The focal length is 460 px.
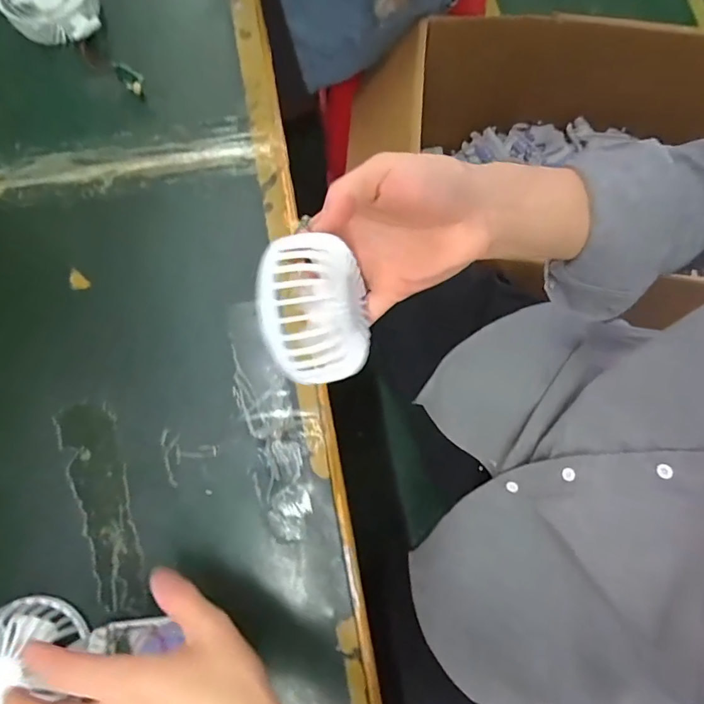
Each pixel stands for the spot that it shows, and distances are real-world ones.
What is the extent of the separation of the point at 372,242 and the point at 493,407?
25.0 cm

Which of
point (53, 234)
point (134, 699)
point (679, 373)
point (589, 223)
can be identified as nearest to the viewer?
point (134, 699)

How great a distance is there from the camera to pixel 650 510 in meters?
0.354

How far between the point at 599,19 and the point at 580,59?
6.2 cm

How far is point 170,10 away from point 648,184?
568mm

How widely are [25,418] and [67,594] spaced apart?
143mm

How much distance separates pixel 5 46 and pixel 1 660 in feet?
1.744

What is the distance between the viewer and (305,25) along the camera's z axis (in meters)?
0.728

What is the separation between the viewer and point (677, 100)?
0.794 m

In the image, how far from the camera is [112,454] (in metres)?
0.369

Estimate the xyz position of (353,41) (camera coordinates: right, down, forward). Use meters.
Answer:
(0.003, -0.498, 0.734)

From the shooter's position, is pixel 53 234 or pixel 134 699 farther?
pixel 53 234

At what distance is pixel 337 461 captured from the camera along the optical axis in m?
0.375

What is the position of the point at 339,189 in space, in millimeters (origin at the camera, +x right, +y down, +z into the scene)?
(-7, -94, 267)

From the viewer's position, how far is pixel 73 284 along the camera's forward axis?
0.400 meters

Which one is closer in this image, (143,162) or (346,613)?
(346,613)

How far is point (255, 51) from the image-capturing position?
46.4 cm

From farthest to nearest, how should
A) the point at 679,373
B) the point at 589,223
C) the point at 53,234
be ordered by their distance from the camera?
1. the point at 53,234
2. the point at 679,373
3. the point at 589,223

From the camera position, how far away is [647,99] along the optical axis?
808mm

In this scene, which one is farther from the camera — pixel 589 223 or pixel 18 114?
pixel 18 114

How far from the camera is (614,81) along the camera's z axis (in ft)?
2.614

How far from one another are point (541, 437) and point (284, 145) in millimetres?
375

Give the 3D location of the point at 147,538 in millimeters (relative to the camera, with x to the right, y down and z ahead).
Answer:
(-159, 145, 357)
